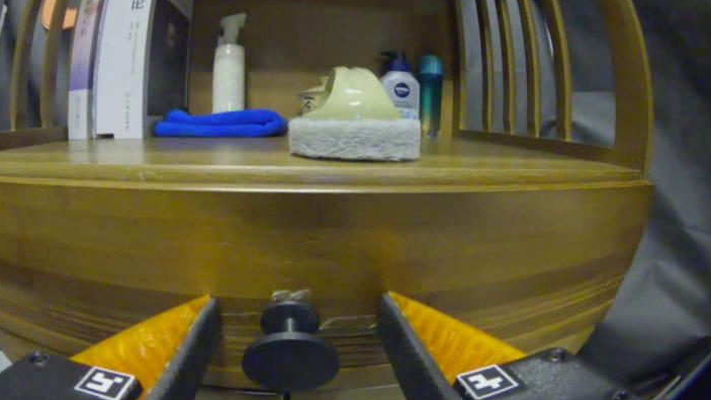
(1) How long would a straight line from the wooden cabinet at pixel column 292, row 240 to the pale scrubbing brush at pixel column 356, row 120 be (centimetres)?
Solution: From the wooden cabinet at pixel column 292, row 240 to the pale scrubbing brush at pixel column 356, row 120 it is 7.3cm.
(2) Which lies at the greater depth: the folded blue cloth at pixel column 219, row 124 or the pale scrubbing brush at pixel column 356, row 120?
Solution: In this photo, of the folded blue cloth at pixel column 219, row 124 and the pale scrubbing brush at pixel column 356, row 120, the more distant one is the folded blue cloth.
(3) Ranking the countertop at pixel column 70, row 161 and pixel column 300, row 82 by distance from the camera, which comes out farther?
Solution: Ranking the countertop at pixel column 70, row 161 and pixel column 300, row 82 by depth, the farther comes out as pixel column 300, row 82.
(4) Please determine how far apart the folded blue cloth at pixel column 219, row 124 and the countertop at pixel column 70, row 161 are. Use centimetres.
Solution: The folded blue cloth at pixel column 219, row 124 and the countertop at pixel column 70, row 161 are 20.5cm apart.
